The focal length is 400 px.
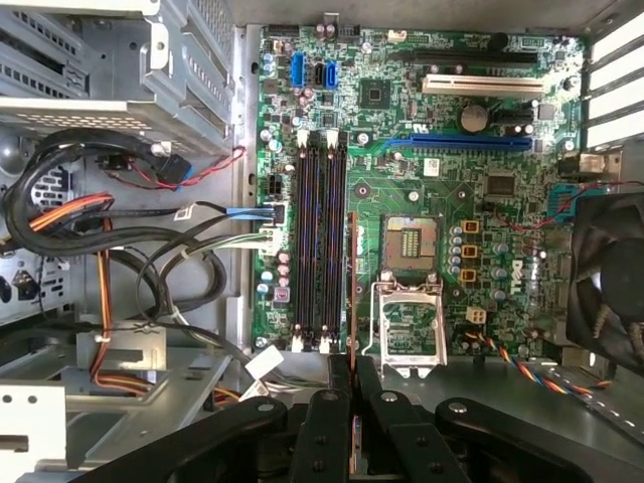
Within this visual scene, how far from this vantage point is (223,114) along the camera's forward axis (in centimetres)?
27.6

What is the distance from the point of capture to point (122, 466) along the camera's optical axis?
8.0cm

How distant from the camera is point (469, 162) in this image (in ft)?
0.983

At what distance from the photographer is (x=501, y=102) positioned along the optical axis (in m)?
0.296

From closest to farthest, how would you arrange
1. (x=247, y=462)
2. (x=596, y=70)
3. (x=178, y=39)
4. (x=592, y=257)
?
(x=247, y=462), (x=178, y=39), (x=592, y=257), (x=596, y=70)

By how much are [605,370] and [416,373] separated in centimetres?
11.7

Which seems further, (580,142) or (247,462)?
(580,142)

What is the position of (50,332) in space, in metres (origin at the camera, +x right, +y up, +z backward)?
(-0.180, -0.058, -0.261)

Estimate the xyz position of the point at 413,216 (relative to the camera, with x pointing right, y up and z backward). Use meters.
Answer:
(0.068, 0.022, -0.299)

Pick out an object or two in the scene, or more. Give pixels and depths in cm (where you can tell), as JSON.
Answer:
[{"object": "square chip socket", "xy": [412, 243], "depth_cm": 30.2}, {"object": "loose wires", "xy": [152, 253]}, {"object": "green board", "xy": [423, 151], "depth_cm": 29.8}, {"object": "ram", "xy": [352, 292]}]

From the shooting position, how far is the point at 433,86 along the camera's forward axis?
282 mm

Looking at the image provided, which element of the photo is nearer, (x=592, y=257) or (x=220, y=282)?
(x=592, y=257)

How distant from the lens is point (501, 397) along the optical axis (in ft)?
0.858

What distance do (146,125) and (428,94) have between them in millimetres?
199

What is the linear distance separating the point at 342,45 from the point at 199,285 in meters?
0.213

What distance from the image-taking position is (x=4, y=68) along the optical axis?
223 mm

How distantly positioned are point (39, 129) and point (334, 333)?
0.751 feet

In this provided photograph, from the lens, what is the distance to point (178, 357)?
0.311 metres
